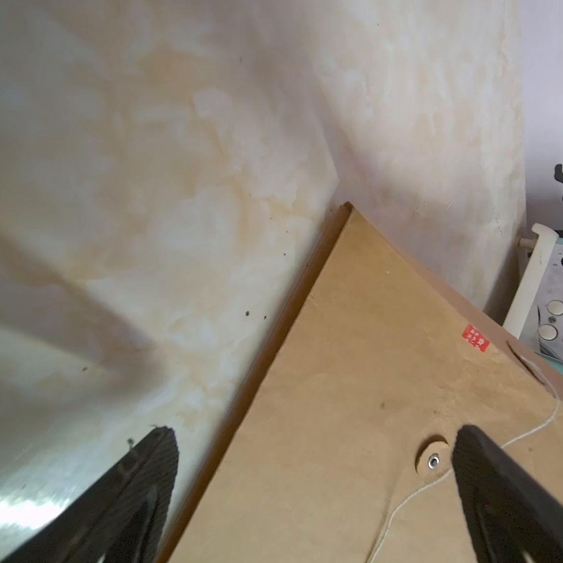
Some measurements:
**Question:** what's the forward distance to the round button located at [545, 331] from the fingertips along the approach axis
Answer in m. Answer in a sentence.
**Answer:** Ignoring sideways offset, the round button located at [545, 331] is ahead of the fingertips along the approach axis by 0.188 m.

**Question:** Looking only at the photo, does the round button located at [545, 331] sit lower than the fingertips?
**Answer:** No.

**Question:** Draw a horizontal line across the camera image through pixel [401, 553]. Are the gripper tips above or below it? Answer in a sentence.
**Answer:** The gripper tips appear above pixel [401, 553] in the camera image.

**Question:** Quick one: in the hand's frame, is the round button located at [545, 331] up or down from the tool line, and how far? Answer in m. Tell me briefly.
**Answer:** You'd move 0.106 m down.

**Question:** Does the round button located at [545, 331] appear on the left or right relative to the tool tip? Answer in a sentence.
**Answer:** The round button located at [545, 331] is positioned to the gripper's right.

